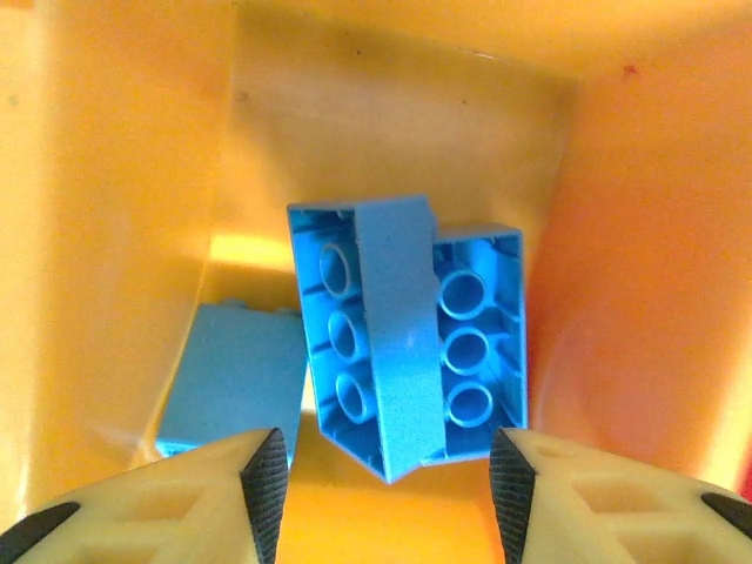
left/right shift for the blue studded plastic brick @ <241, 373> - 4 cm to the left
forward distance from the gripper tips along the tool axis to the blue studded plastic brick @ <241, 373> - 3 cm
